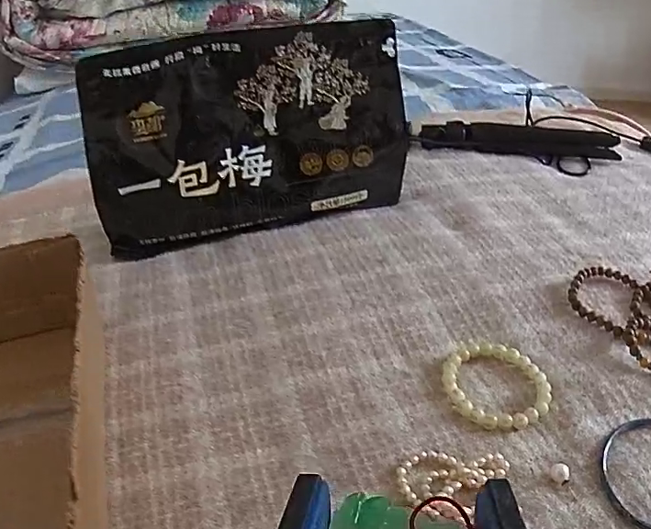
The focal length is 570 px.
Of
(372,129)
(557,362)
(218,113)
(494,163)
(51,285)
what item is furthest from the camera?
(494,163)

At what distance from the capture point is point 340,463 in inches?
9.58

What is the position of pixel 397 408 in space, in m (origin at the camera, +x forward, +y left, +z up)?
(0.269, -0.035, -0.070)

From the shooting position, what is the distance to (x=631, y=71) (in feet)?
6.287

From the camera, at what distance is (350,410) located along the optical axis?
27.0cm

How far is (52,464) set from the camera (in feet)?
0.794

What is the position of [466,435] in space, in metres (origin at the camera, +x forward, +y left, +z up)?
(0.252, -0.066, -0.080)

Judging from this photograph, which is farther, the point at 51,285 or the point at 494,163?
the point at 494,163

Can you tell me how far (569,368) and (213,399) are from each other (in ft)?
0.630

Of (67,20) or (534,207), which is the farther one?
(67,20)

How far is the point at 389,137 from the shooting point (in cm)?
42.7

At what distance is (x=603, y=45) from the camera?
1.837 m

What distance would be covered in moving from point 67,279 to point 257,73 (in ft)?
0.622

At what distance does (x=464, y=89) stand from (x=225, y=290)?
1.878 feet

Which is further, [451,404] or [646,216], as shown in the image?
[646,216]

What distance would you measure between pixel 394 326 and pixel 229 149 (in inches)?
6.99

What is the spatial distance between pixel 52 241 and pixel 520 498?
0.284 meters

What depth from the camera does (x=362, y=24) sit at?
1.297ft

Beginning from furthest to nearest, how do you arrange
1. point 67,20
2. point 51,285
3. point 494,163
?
point 67,20 → point 494,163 → point 51,285

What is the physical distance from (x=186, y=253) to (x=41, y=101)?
29.81 inches

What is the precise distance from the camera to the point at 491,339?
0.313 m

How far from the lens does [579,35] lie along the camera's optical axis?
1800 mm

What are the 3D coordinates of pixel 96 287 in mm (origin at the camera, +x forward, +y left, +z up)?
(376, 161, -11)
